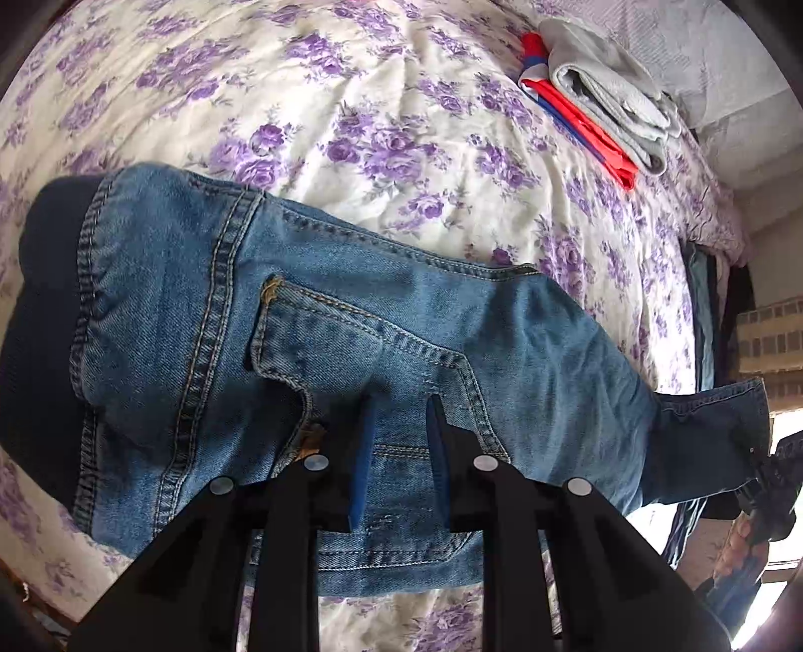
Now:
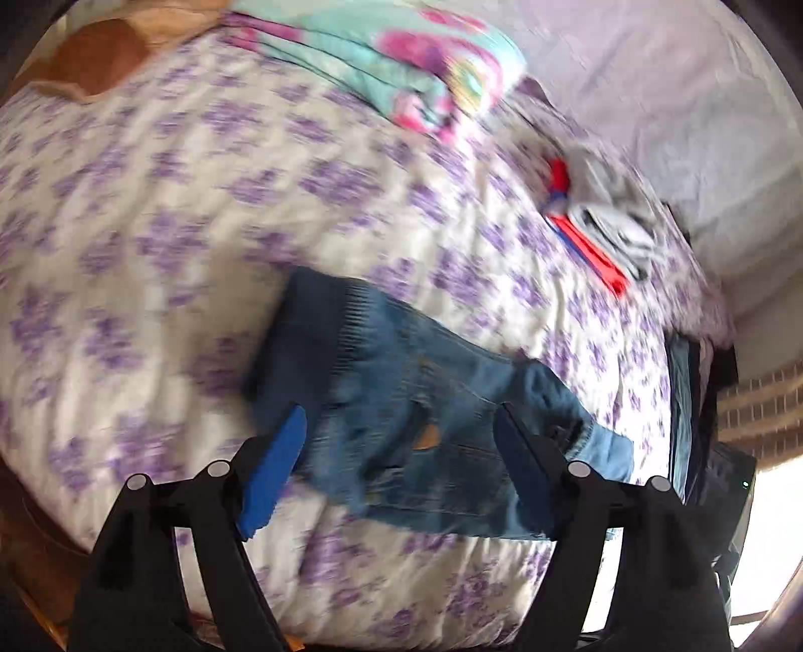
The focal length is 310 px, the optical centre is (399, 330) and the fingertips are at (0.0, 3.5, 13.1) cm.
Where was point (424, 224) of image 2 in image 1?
[314, 79]
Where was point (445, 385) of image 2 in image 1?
[330, 332]
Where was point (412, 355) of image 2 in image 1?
[247, 282]
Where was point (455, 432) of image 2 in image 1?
[373, 422]
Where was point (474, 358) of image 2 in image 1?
[403, 269]
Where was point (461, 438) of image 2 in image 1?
[381, 430]
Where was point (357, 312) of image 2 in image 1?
[93, 219]
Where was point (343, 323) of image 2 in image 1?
[79, 249]
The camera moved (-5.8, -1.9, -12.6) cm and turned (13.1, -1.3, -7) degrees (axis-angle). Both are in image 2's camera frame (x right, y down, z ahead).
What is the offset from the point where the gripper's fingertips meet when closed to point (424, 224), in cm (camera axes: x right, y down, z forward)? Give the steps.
In image 1: (314, 79)
Lens distortion: too large to triangulate
Estimated depth: about 29.9 cm
Right of the camera: about 2.5 cm
Down from the camera: about -10.7 cm
From the fingertips = (right, down, depth) - fingertips = (2.5, -10.7, 29.9) - (0.0, 3.5, 13.1) = (2.5, -14.2, 16.8) cm
Would closing now pinch that exact spot? no
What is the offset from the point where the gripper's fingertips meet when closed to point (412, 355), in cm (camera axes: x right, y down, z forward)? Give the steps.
In image 1: (247, 282)
Lens distortion: small
Without the rotation = (247, 282) rotated by (-13.1, 1.3, 7) degrees = (260, 336)
Parallax in x = 260 - 412 = -152 px
Pixels from centre = 260 - 399 = -139 px
Depth = (focal length * move right - pixels from centre * move ahead) / parallax = (310 * (-5.8) - (-139) * (-12.6)) / (-152) = (-1798 - 1751.4) / (-152) = -3549.4 / (-152) = 23.4 cm
Right of the camera = (x - centre x) * depth / focal length = (412 - 399) * 23.4 / 310 = 1.0 cm
Down from the camera = (y - centre y) * depth / focal length = (355 - 330) * 23.4 / 310 = 1.9 cm
From the fingertips = (right, down, depth) - fingertips = (1.0, 1.9, 23.4) - (0.0, 3.5, 13.1) = (1.0, -1.6, 10.3) cm
Would closing now pinch that exact spot? no
